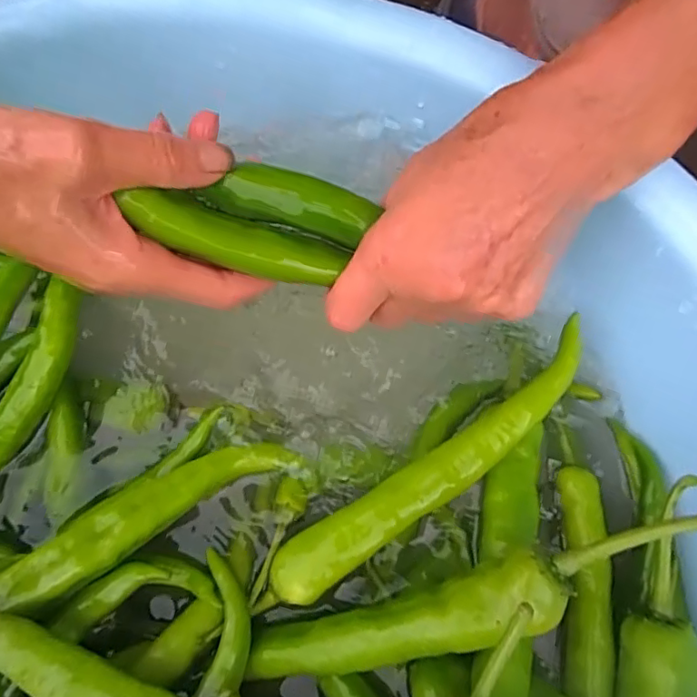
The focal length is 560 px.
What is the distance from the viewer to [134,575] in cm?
23.5

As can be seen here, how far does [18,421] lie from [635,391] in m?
0.301

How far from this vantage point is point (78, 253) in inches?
8.28

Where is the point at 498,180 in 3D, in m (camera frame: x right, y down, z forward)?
(0.055, -0.062, 0.205)

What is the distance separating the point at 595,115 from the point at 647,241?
73 mm

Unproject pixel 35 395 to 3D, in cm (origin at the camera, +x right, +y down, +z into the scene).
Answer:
(-14.8, 2.2, 26.5)

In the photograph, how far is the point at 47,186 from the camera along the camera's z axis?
19.6cm

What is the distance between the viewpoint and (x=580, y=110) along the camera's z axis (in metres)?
0.198

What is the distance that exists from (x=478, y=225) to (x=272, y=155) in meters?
0.165

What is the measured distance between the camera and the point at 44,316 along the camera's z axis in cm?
27.1

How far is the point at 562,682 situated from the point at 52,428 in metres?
0.264

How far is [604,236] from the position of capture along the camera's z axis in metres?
0.259

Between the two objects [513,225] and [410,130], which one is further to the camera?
[410,130]

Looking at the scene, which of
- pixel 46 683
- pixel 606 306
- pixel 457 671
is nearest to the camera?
pixel 46 683

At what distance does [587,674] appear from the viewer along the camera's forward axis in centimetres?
23.8

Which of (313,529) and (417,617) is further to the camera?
(313,529)

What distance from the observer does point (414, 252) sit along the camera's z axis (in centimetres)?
21.7

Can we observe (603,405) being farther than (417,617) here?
Yes

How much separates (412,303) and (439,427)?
0.080 metres

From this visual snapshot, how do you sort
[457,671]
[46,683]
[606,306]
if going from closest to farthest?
[46,683]
[457,671]
[606,306]

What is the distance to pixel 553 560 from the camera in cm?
21.3

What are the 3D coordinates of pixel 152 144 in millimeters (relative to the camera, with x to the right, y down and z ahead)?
(-74, -77, 211)

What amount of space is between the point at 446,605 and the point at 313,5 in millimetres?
284
